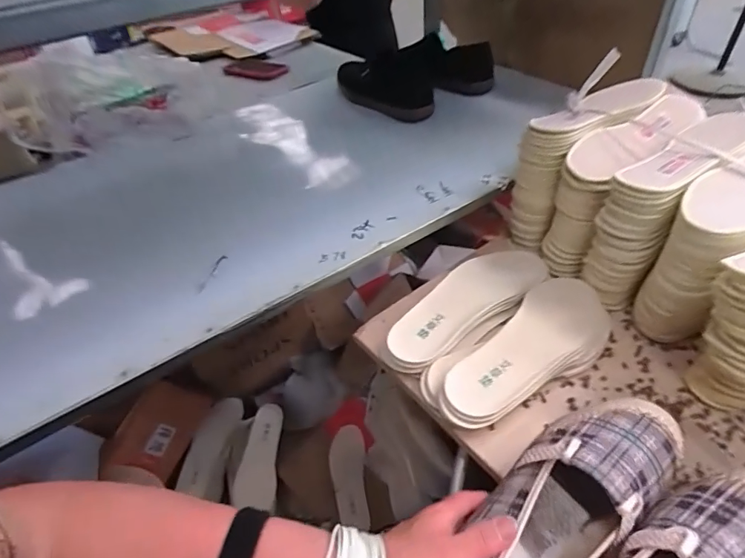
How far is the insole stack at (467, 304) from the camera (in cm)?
55.1
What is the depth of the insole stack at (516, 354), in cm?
51.2
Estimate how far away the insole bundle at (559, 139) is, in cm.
62.4
